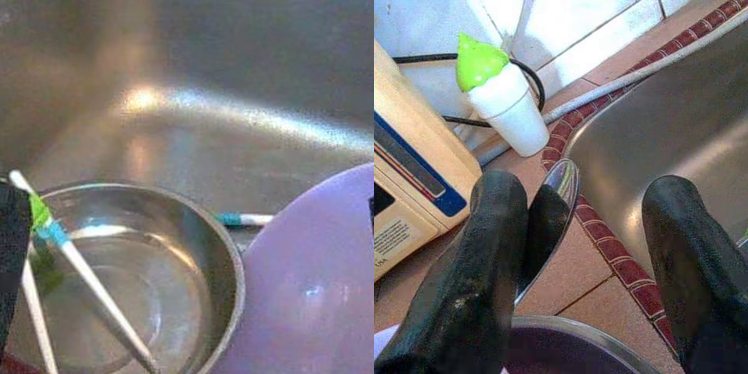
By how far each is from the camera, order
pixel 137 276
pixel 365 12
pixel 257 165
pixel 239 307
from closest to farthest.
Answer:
1. pixel 239 307
2. pixel 137 276
3. pixel 365 12
4. pixel 257 165

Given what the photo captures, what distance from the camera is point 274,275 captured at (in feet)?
0.89

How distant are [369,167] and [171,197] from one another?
0.11 m

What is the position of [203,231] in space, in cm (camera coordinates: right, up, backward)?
(0.9, -2.5, -29.5)

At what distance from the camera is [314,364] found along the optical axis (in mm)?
246

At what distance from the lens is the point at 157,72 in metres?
0.38

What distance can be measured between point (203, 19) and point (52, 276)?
206 millimetres

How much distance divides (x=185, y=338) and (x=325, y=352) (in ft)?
0.23

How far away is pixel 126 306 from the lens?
28.0cm

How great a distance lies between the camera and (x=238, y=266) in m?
0.27

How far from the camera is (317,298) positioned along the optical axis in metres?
0.26

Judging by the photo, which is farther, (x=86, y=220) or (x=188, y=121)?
(x=188, y=121)

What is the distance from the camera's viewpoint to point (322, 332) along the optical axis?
254 mm

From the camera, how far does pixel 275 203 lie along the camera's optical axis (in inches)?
13.73

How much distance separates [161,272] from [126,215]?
42mm

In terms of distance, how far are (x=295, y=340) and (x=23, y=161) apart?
193 mm

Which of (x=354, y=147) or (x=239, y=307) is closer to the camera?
(x=239, y=307)

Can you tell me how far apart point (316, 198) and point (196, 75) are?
0.16 metres

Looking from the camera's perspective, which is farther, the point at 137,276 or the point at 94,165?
the point at 94,165

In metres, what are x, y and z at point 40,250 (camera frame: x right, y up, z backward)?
(-0.084, -0.036, -0.293)

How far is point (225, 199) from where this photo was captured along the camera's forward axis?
0.35 metres

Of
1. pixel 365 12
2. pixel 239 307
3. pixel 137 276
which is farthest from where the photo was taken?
pixel 365 12

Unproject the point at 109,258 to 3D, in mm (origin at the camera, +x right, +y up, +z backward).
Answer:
(-45, -41, -297)
